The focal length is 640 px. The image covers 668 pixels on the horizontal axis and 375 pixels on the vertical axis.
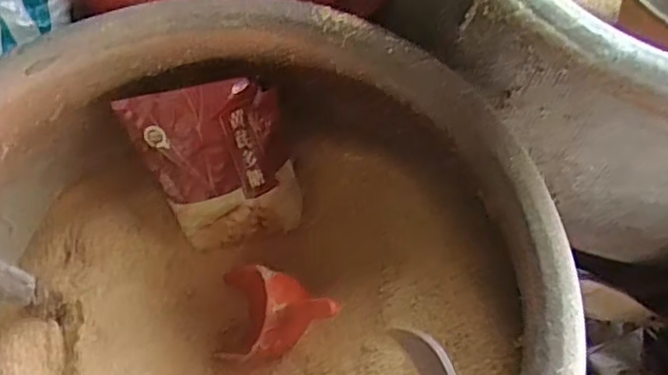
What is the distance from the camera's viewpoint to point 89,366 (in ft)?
2.911

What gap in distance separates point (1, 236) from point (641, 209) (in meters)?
0.897

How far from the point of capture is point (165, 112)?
0.870m

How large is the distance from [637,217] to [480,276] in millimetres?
272

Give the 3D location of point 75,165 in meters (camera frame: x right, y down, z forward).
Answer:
(-0.408, -0.035, 1.008)

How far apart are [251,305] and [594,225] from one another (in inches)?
21.05

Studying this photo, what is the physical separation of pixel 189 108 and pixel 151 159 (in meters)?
0.099

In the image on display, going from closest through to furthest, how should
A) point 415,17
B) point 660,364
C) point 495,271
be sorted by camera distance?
point 495,271
point 415,17
point 660,364

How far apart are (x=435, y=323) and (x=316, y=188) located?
0.328 m

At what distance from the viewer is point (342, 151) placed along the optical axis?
1.019m

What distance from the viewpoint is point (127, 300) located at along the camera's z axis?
942 mm

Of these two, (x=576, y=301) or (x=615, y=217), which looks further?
(x=615, y=217)

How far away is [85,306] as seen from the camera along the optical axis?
91.1cm

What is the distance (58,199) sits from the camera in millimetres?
1009

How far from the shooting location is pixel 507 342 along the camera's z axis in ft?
2.363

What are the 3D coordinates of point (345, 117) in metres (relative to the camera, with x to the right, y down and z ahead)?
(0.019, -0.110, 1.009)

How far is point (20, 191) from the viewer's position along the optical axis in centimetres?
90.1

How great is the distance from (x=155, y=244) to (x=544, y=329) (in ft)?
1.968

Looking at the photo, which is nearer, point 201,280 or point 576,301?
point 576,301

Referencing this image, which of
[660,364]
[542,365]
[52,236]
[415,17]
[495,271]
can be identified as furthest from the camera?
[660,364]

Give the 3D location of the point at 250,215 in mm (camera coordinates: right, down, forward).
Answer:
(-125, 42, 956)

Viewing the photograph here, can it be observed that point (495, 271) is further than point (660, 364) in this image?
No

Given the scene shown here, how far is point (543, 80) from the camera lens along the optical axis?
73.7 cm
